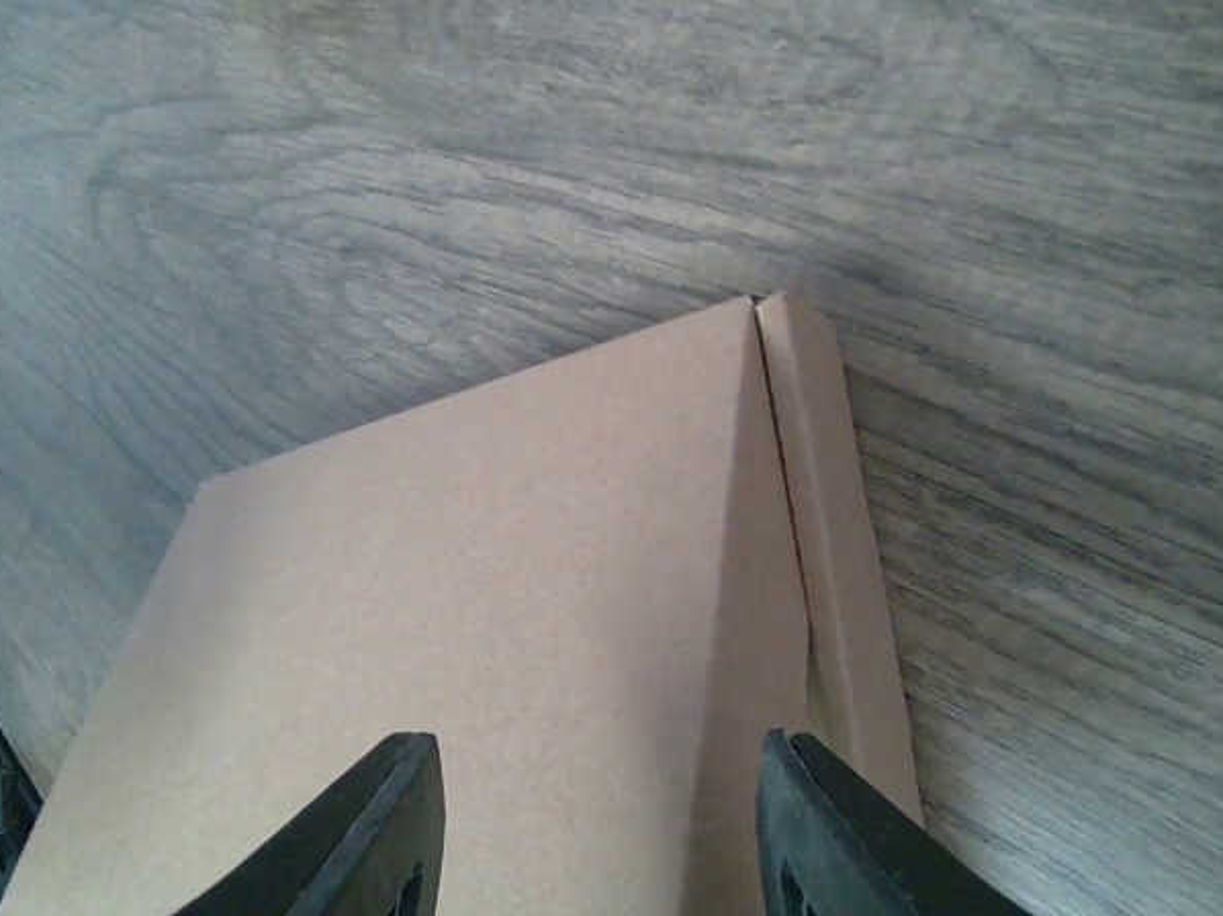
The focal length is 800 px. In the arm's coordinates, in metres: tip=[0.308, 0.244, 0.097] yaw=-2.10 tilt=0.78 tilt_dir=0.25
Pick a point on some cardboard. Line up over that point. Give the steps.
Cardboard: pixel (565, 567)
Where the gripper would land: (659, 756)
Gap right in the image ~ -0.027 m
Gap up in the image ~ 0.025 m
Image right, in the arm's axes = (cos(yaw), sin(yaw)) = (cos(-2.10), sin(-2.10)) = (-0.505, -0.863)
Image up, in the arm's axes = (-sin(yaw), cos(yaw)) = (0.863, -0.505)
Move = gap right * image right + gap up * image up = -0.027 * (-0.505, -0.863) + 0.025 * (0.863, -0.505) = (0.035, 0.011) m
Goal = tip + move = (0.308, 0.244) + (0.035, 0.011) = (0.343, 0.255) m
Length of the move = sqrt(0.035**2 + 0.011**2) = 0.037 m
Lined up before the move (within 0.02 m)? 0.037 >= 0.02, so no
